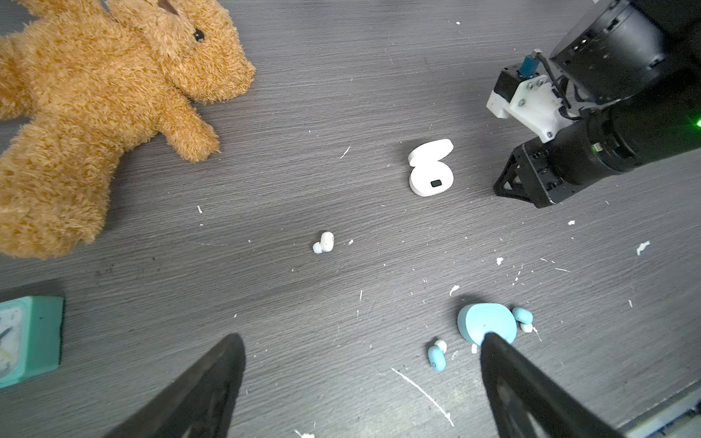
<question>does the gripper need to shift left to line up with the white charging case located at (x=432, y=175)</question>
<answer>No.</answer>
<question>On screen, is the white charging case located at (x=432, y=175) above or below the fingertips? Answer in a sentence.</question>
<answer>The white charging case located at (x=432, y=175) appears above the fingertips in the image.</answer>
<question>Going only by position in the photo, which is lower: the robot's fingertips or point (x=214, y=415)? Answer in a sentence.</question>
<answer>Point (x=214, y=415) is lower in the photo.</answer>
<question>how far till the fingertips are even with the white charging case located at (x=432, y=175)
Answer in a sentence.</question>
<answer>The along-axis distance from the fingertips to the white charging case located at (x=432, y=175) works out to 23.9 cm.</answer>
